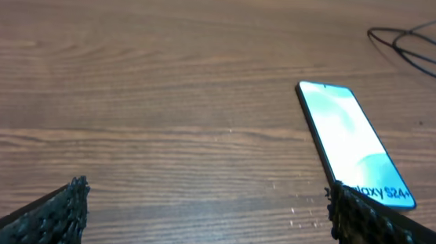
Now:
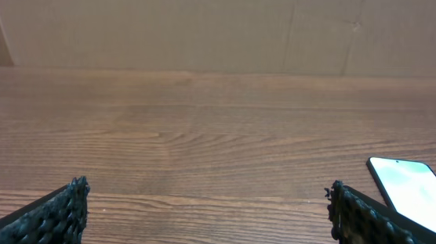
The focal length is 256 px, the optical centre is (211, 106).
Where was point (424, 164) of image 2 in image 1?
[348, 90]
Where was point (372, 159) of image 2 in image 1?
[302, 83]
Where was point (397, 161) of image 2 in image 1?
[324, 86]
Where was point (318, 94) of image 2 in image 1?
[253, 10]
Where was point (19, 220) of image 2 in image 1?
on the gripper
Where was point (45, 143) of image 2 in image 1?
out of view
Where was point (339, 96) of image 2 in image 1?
[274, 15]
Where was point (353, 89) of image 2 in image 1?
[289, 9]
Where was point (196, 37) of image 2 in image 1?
out of view
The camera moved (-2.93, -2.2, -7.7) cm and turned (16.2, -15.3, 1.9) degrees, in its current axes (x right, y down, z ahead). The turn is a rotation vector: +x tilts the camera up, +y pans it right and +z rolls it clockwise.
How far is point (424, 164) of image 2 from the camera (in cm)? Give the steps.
Match in image 1: (348, 90)
Lens distortion: small
Without the rotation = (348, 90) rotated by (-16.2, 15.3, -1.9) degrees = (459, 161)
Parallax in x = 459 - 424 = 35 px
Pixels from centre = 459 - 211 = 248 px
Depth = (focal length * move right - pixels from centre * move ahead) / parallax = (256 * (-2.93) - 248 * (-7.7)) / 35 = (-750.08 - (-1909.6)) / 35 = 1159.52 / 35 = 33.1 cm
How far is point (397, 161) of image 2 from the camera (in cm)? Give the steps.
Match in image 1: (324, 86)
Lens distortion: small
Without the rotation = (324, 86) rotated by (-16.2, 15.3, -1.9) degrees = (423, 157)
Parallax in x = 423 - 397 = 26 px
Pixels from centre = 423 - 211 = 212 px
Depth = (focal length * move right - pixels from centre * move ahead) / parallax = (256 * (-2.93) - 212 * (-7.7)) / 26 = (-750.08 - (-1632.4)) / 26 = 882.32 / 26 = 33.9 cm
